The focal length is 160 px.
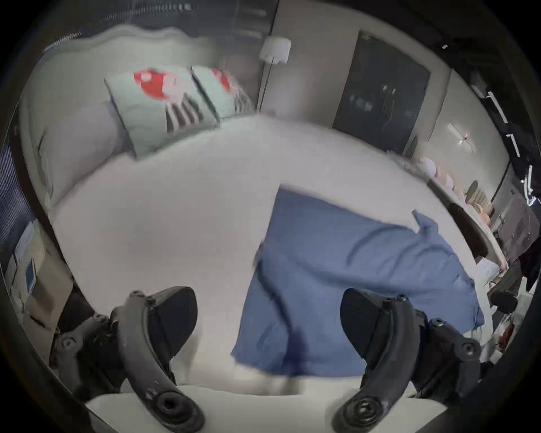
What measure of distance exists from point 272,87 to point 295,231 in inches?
113.62

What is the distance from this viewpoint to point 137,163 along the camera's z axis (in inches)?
13.30

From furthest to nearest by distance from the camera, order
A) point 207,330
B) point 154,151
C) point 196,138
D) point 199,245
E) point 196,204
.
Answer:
point 196,138 > point 154,151 > point 196,204 > point 199,245 > point 207,330

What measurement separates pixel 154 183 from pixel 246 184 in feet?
0.696

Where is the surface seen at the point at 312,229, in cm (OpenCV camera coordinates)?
(7.2, 2.3, 26.7)

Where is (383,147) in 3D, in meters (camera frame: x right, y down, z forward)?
(2.060, -1.262, 2.290)

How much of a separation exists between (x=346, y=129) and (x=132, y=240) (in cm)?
304.6

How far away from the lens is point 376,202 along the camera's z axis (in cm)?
39.8

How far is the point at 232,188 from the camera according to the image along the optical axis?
1.053ft

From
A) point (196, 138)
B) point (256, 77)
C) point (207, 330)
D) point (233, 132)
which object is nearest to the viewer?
point (207, 330)

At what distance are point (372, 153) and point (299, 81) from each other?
2080 millimetres

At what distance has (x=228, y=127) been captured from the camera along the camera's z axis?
65.9cm

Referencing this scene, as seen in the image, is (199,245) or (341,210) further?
(341,210)

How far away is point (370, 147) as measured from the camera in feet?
3.636

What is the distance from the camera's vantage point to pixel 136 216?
0.222 metres

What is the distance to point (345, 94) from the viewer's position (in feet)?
6.357

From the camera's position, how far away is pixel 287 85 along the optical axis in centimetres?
207.2

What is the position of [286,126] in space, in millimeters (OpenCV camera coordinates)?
(94, -532, 852)

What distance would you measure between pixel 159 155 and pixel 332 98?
276.6 cm

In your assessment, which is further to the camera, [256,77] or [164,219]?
[256,77]

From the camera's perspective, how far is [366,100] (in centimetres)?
187.9

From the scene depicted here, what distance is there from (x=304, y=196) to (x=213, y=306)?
269 mm

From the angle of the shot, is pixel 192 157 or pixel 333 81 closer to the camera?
pixel 192 157
